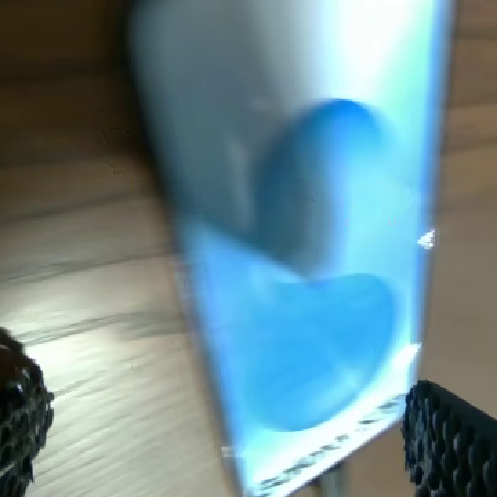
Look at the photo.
how far is the phone in front of gripper along the direction its pointing
In m, please. Use a full sentence.
Along the gripper's pointing direction, the phone lies ahead of the fingertips by 0.024 m.
gripper has to go right for the phone? Return a boolean.
True
Vertically, in the gripper's view, how far is the phone from the jaws' center line, in m? Use a full sentence.
From the hand camera's perspective, the phone is offset from the gripper centerline by 0.062 m up.
